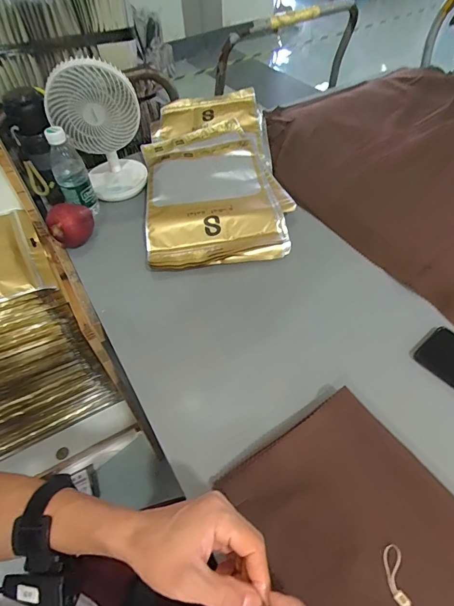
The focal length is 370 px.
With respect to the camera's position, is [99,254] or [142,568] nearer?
[142,568]

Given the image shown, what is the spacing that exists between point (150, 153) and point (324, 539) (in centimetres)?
82.1

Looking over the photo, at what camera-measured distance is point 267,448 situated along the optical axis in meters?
0.45

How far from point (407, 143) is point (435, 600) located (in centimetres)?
81.7

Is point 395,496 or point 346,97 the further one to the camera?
point 346,97

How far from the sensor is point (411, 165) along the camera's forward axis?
0.79 m

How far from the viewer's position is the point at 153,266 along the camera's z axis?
653 mm

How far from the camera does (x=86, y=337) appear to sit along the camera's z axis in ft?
1.97

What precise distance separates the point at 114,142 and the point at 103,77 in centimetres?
11.0

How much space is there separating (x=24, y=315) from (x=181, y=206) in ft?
1.12

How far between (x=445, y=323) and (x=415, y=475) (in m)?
0.23

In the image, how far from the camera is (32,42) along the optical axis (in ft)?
2.48

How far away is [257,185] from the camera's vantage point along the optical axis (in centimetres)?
79.1

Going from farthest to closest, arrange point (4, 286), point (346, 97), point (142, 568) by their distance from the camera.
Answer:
point (346, 97), point (4, 286), point (142, 568)

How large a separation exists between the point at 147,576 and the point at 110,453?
0.89m

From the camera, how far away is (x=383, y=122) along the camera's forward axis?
863 mm

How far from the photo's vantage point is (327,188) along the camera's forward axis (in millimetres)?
818

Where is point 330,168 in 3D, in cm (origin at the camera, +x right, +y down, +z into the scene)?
(23.1, -29.9, 81.5)

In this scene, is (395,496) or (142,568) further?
(395,496)

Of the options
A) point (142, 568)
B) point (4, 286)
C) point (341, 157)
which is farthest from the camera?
point (341, 157)

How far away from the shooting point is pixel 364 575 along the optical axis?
367 mm

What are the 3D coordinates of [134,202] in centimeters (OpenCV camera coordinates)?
(-19.9, -21.6, 79.2)

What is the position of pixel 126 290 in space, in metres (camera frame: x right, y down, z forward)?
(-0.176, -0.022, 0.647)
